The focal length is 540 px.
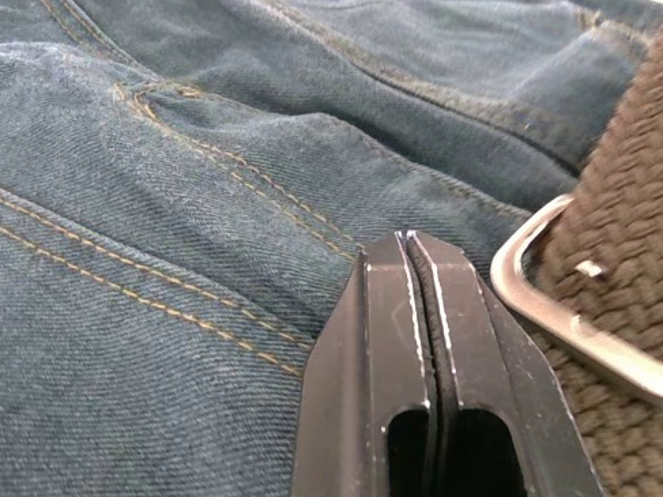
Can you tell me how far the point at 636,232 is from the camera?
93 millimetres

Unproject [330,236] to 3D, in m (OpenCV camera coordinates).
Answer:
(0.000, -0.003, 0.115)

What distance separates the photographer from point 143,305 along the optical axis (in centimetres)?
9.9

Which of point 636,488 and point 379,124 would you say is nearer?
point 636,488

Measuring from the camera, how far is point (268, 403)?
0.084 meters

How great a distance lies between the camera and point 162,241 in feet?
0.360

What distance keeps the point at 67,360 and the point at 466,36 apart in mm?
205

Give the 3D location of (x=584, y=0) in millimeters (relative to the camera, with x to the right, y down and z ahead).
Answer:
(133, -130, 267)

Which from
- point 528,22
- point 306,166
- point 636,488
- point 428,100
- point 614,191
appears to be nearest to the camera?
point 636,488

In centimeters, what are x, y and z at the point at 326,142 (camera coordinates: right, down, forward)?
(-0.1, -2.8, 14.0)

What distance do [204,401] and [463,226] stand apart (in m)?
0.065

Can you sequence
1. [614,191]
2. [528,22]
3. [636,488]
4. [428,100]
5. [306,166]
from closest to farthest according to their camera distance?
1. [636,488]
2. [614,191]
3. [306,166]
4. [428,100]
5. [528,22]

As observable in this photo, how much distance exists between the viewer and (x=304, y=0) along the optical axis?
0.237 metres

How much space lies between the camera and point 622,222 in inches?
3.73

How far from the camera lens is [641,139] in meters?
0.106

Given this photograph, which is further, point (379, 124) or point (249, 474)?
point (379, 124)

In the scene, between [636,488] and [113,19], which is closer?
[636,488]

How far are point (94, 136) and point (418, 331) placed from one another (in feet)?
0.341

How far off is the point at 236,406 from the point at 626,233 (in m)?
0.073

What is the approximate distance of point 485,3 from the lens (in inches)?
10.18

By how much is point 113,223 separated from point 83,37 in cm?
11.4

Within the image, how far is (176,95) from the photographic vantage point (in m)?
0.156

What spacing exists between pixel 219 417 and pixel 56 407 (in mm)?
26
